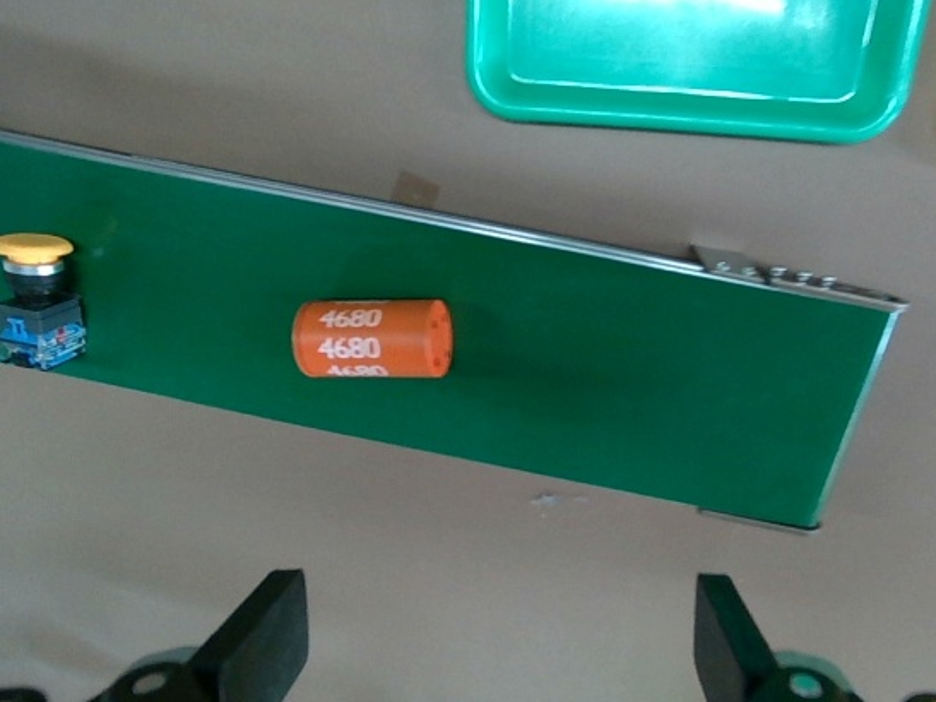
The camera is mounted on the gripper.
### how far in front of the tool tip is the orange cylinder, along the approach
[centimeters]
roughly 17.7 centimetres

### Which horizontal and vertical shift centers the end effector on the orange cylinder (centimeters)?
left by 9.2 centimetres, up by 4.5 centimetres

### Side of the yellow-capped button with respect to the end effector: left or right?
left

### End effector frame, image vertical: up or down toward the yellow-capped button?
up

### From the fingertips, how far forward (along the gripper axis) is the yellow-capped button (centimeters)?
roughly 23.6 centimetres

